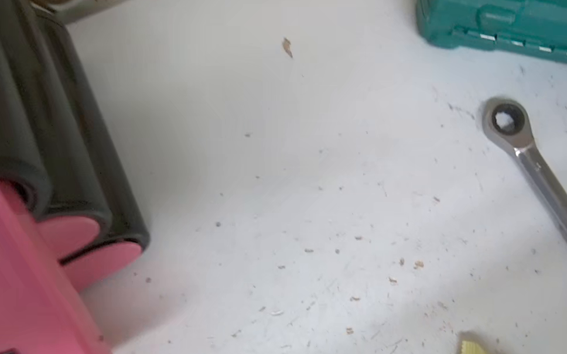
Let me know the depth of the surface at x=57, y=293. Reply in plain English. The surface at x=57, y=293 is at a depth of 18.3 cm.
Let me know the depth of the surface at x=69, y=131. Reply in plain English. The surface at x=69, y=131 is at a depth of 25.8 cm.
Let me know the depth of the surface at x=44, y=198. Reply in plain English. The surface at x=44, y=198 is at a depth of 20.7 cm.
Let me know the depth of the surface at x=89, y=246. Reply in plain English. The surface at x=89, y=246 is at a depth of 26.9 cm.
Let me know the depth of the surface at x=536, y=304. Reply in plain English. The surface at x=536, y=304 is at a depth of 28.9 cm.
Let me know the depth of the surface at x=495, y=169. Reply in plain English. The surface at x=495, y=169 is at a depth of 32.9 cm.
